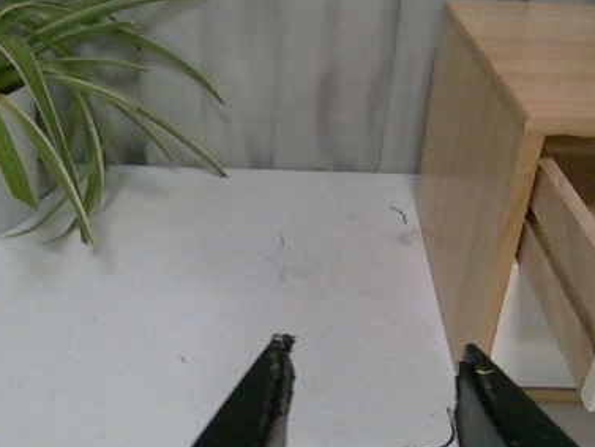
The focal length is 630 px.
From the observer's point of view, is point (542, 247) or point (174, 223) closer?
point (542, 247)

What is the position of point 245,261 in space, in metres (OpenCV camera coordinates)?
(-0.046, 0.034, 0.568)

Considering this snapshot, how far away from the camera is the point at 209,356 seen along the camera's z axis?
46.9cm

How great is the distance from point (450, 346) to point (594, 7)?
12.63 inches

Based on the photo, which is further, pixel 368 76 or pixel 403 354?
pixel 368 76

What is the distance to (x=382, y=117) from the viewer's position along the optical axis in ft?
2.194

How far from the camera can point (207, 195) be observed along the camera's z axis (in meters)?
0.665

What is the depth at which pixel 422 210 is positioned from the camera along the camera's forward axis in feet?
2.023

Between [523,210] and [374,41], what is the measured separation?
324 mm

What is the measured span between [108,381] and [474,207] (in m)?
0.279

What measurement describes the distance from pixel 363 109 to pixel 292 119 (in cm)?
7.6

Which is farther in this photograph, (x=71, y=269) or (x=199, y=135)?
(x=199, y=135)

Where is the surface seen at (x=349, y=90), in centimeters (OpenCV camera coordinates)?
(5.4, -13.8, 65.1)

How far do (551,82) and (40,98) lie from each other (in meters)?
0.358

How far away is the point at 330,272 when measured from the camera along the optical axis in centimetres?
55.9

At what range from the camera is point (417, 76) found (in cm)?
62.6

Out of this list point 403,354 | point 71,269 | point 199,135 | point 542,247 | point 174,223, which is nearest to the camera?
point 542,247

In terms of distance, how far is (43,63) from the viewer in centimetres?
53.8

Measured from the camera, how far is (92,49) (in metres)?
0.627

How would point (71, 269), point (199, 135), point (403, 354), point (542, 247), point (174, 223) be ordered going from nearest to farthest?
1. point (542, 247)
2. point (403, 354)
3. point (71, 269)
4. point (174, 223)
5. point (199, 135)

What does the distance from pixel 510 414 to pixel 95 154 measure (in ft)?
1.898

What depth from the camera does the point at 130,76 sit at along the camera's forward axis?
64.7 cm

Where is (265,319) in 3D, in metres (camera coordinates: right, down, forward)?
(-0.025, 0.076, 0.504)
